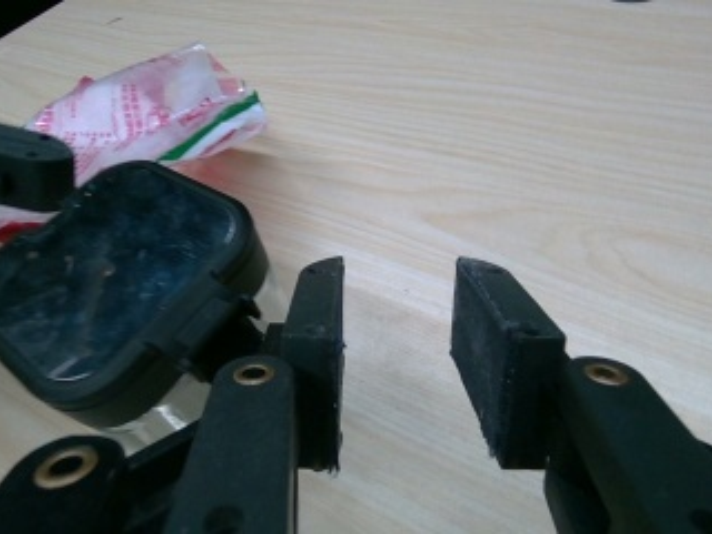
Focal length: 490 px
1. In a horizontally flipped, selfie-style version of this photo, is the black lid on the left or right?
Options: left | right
right
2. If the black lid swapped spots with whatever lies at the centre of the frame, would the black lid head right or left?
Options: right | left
right
